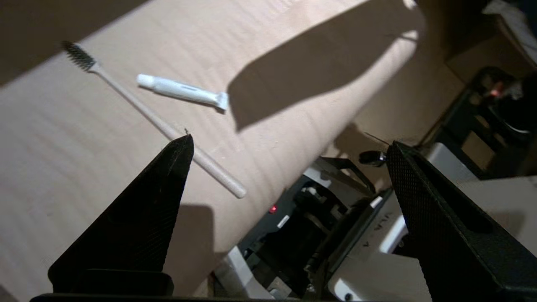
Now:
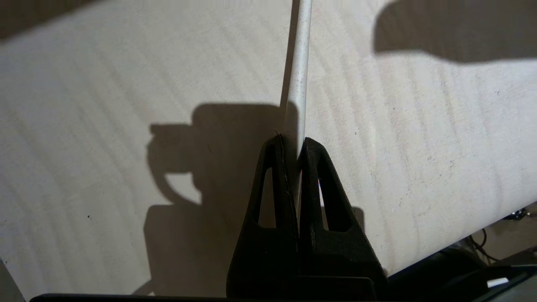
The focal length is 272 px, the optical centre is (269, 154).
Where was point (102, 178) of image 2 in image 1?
[59, 184]
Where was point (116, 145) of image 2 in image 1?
[65, 159]
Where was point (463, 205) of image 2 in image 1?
[303, 137]
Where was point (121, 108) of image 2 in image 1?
[63, 135]
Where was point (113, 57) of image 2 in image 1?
[50, 105]
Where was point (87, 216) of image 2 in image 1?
[53, 214]
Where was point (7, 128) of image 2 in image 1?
out of view
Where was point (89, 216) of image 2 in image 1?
[55, 214]
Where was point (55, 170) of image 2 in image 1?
[22, 189]
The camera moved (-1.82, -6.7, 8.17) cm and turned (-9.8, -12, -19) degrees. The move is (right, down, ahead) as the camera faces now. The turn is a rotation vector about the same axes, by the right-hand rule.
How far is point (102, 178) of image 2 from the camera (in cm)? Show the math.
Same point in image 1: (59, 184)
Lens distortion: small
With the camera's turn undone = (59, 184) rotated by (9.8, 12, 19) degrees = (144, 83)
Parallax in y = 83 - 178 = -95 px
Pixels from centre = 83 - 154 = -71 px
Depth = (focal length · move down - pixels from centre · move ahead) / parallax = (272 · (-6.7) - (-71) · 8.17) / (-95) = (-1822.4 - (-580.07)) / (-95) = -1242.33 / (-95) = 13.1 cm
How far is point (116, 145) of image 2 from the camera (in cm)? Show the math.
Same point in image 1: (65, 159)
Lens distortion: small
With the camera's turn undone = (65, 159) rotated by (9.8, 12, 19) degrees = (153, 63)
Parallax in y = 63 - 145 = -82 px
Pixels from centre = 63 - 154 = -91 px
Depth = (focal length · move down - pixels from centre · move ahead) / parallax = (272 · (-6.7) - (-91) · 8.17) / (-82) = (-1822.4 - (-743.47)) / (-82) = -1078.93 / (-82) = 13.2 cm
